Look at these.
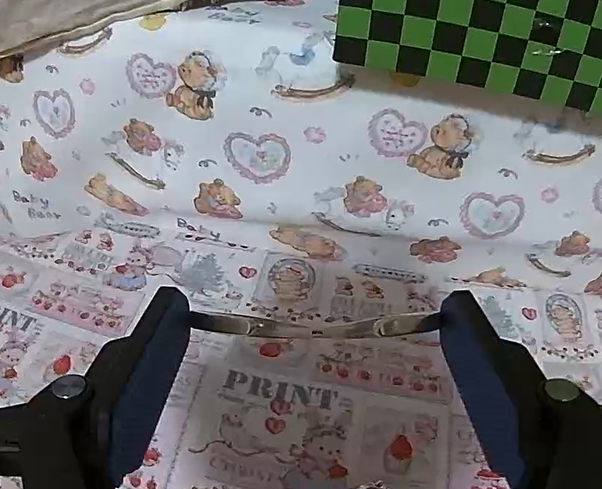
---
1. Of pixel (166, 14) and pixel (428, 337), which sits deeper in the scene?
pixel (428, 337)
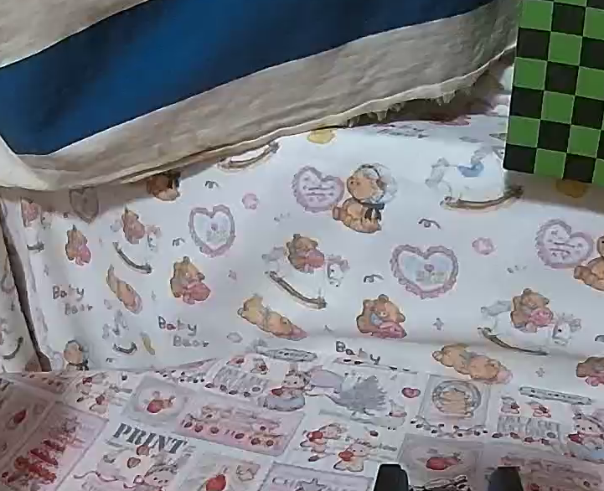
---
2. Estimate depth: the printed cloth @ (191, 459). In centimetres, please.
It's about 26.0 centimeters away.
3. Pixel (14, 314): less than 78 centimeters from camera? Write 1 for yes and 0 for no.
1
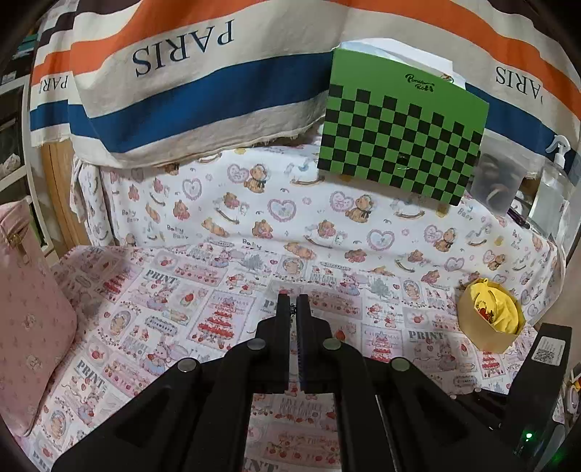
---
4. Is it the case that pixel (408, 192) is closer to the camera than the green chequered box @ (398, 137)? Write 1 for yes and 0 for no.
0
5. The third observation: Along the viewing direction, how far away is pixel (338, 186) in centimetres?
Roughly 25.0 centimeters from the viewpoint.
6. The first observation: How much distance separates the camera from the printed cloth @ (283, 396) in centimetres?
Its depth is about 21.7 centimeters.
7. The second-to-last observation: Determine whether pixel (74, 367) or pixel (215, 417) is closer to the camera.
Should be pixel (215, 417).
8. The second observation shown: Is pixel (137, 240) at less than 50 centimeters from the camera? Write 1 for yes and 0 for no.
1
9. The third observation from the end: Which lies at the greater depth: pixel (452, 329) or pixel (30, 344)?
I think pixel (30, 344).
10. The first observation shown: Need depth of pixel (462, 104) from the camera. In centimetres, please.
Roughly 20.5 centimeters.
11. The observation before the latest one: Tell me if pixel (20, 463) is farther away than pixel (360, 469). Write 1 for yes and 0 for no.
1
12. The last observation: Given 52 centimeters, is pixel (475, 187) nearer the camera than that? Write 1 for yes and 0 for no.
1
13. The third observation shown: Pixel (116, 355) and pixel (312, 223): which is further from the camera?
Pixel (312, 223), it's more distant.
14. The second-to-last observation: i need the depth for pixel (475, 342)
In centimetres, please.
Pixel (475, 342) sits about 27.5 centimeters away.
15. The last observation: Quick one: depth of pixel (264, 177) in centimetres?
Depth: 26.4 centimeters.
